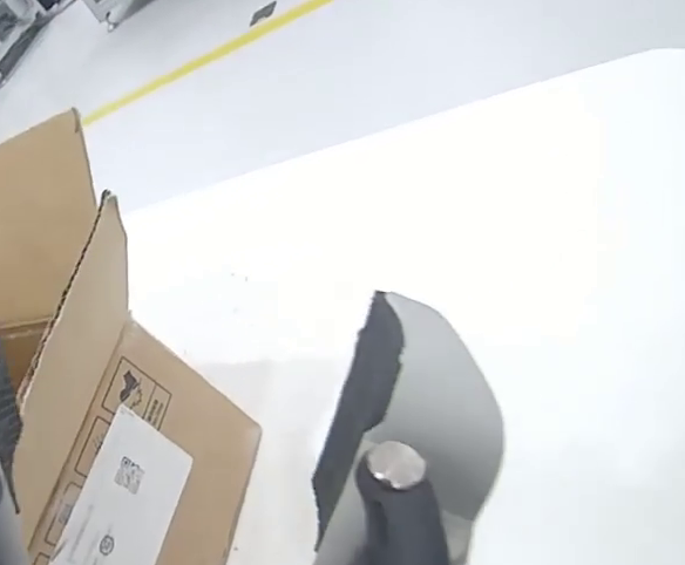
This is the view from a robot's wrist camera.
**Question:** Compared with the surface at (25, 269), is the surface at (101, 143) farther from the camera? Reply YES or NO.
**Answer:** YES.

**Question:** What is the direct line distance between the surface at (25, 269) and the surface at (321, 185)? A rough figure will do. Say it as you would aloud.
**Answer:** Thirty centimetres.

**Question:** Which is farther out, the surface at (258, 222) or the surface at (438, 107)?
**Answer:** The surface at (438, 107).

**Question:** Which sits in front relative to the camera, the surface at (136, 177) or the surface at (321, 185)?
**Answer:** The surface at (321, 185).

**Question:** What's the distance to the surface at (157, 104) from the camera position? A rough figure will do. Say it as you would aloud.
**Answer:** Two hundred forty-two centimetres.

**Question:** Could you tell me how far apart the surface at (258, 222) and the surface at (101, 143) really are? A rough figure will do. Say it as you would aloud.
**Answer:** Two hundred twenty-five centimetres.

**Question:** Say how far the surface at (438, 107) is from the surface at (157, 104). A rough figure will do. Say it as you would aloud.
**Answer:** One hundred thirty-seven centimetres.

